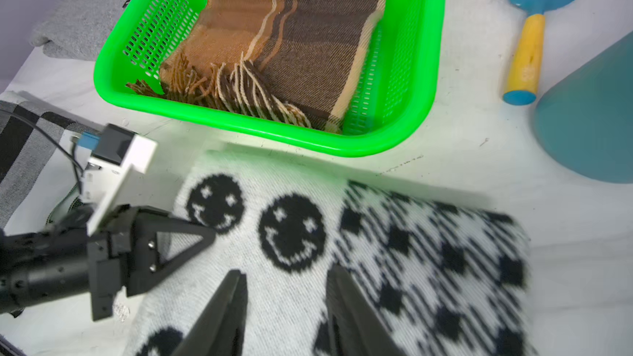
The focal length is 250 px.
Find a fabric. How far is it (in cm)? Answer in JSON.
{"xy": [435, 259], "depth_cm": 21.5}
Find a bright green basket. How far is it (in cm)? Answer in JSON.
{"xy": [381, 91], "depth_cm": 29.7}
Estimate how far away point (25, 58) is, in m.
0.552
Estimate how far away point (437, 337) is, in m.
0.194
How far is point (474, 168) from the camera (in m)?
0.252
